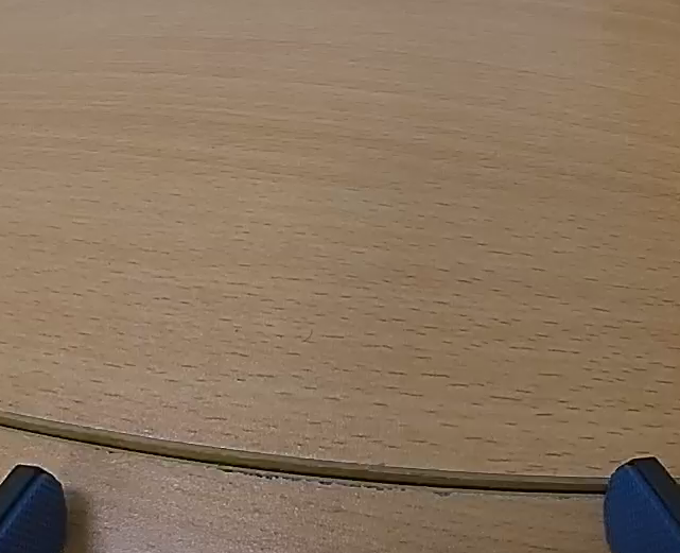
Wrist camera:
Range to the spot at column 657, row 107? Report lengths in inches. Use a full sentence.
Seen from the camera, the spot at column 657, row 107 lies at a depth of 7.1 inches.
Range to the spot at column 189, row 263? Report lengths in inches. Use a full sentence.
Seen from the camera, the spot at column 189, row 263 lies at a depth of 5.7 inches.
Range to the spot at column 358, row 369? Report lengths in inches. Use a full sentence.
Seen from the camera, the spot at column 358, row 369 lies at a depth of 5.2 inches.
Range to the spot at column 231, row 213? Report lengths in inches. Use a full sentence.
Seen from the camera, the spot at column 231, row 213 lies at a depth of 6.1 inches.
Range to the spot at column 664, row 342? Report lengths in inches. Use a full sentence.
Seen from the camera, the spot at column 664, row 342 lies at a depth of 5.2 inches.
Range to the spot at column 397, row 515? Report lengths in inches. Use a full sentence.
Seen from the camera, the spot at column 397, row 515 lies at a depth of 4.5 inches.
